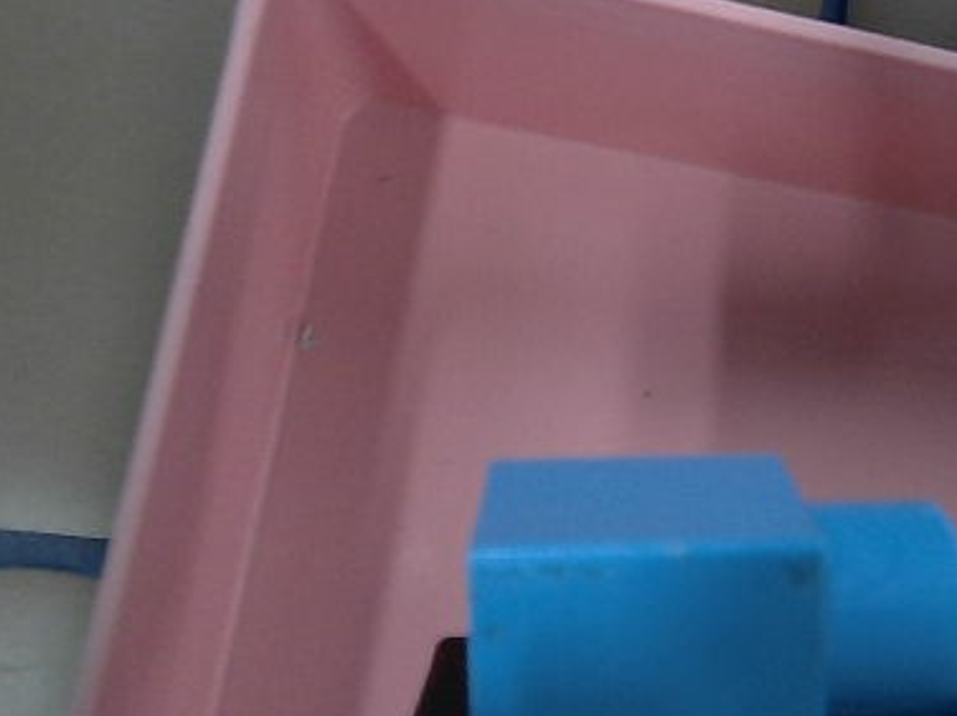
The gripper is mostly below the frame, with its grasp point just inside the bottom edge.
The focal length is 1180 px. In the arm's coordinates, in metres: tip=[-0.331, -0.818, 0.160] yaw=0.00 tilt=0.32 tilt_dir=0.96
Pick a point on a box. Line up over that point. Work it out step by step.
Box: at (529, 209)
Where the gripper would land: (737, 686)
Error right in the image ≈ -0.016 m
Error up in the image ≈ 0.096 m
Image right, in the arm's axes = (cos(yaw), sin(yaw)) = (cos(0.00), sin(0.00)) = (1.000, 0.000)
Image up, in the arm's axes = (-sin(yaw), cos(yaw)) = (0.000, 1.000)
Move = error right × image right + error up × image up = -0.016 × (1.000, 0.000) + 0.096 × (0.000, 1.000) = (-0.016, 0.096) m
Goal = tip + move = (-0.331, -0.818) + (-0.016, 0.096) = (-0.347, -0.722) m
Distance to move = √((-0.016)² + 0.096²) = 0.097 m
Lined up before moving (within 0.02 m)? 0.097 ≥ 0.02, so no
